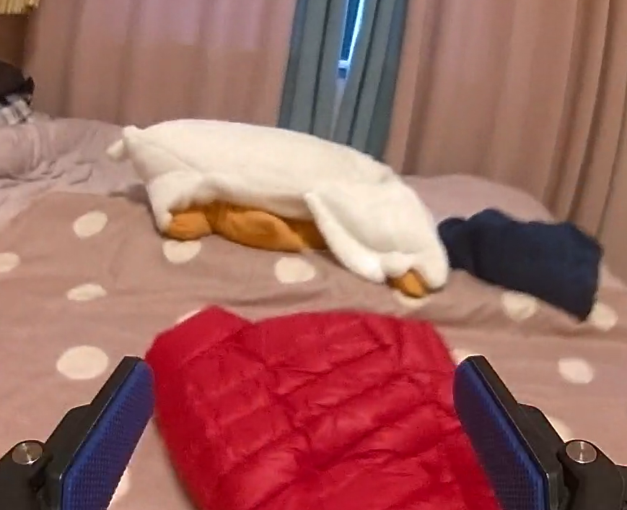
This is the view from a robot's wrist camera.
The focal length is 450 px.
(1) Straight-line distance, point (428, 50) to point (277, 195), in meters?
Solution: 0.883
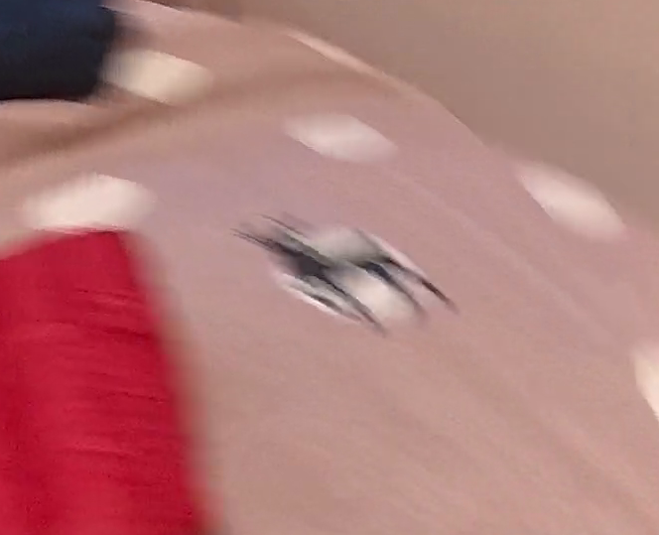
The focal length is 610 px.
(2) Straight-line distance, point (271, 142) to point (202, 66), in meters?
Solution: 0.111
